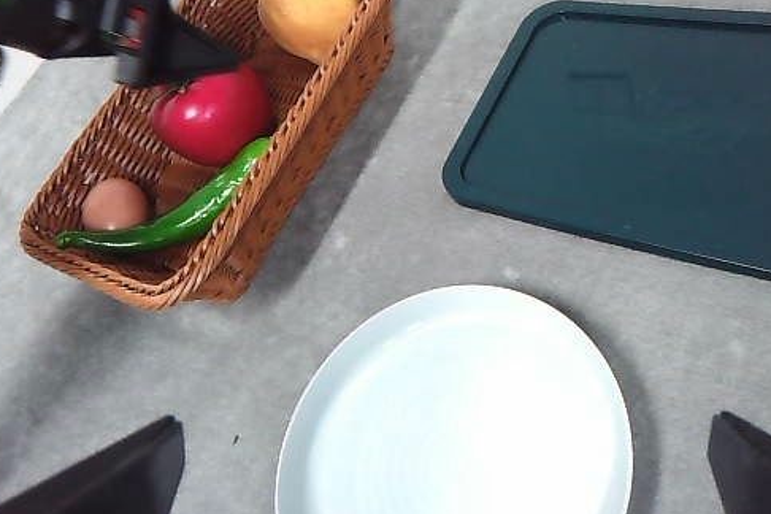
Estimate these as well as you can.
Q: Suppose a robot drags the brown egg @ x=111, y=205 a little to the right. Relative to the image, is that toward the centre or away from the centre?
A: Toward the centre
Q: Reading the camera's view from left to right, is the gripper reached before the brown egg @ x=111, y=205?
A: No
